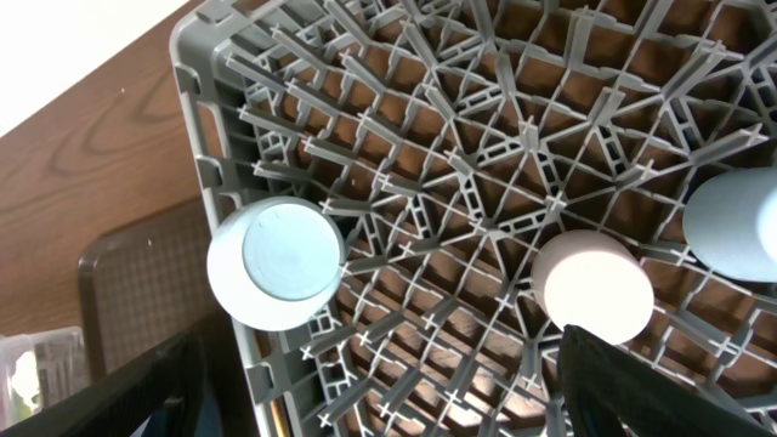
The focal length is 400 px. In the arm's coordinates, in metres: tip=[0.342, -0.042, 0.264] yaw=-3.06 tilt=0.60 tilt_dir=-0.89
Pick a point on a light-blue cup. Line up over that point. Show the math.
Light-blue cup: at (730, 219)
Spot straight below the gripper: (497, 274)
Error right in the picture ~ 0.138 m
Error up in the picture ~ 0.042 m
Picture right, in the arm's axes = (cos(yaw), sin(yaw)) = (cos(-3.06), sin(-3.06)) = (-0.997, -0.082)
Picture up, in the arm's axes = (-sin(yaw), cos(yaw)) = (0.082, -0.997)
Move = error right * picture right + error up * picture up = 0.138 * (-0.997, -0.082) + 0.042 * (0.082, -0.997) = (-0.134, -0.053) m
New position = tip + move = (0.342, -0.042) + (-0.134, -0.053) = (0.208, -0.095) m
Length of the move = sqrt((-0.134)**2 + (-0.053)**2) = 0.144 m
Already lined up (within 0.02 m)? 0.144 >= 0.02, so no
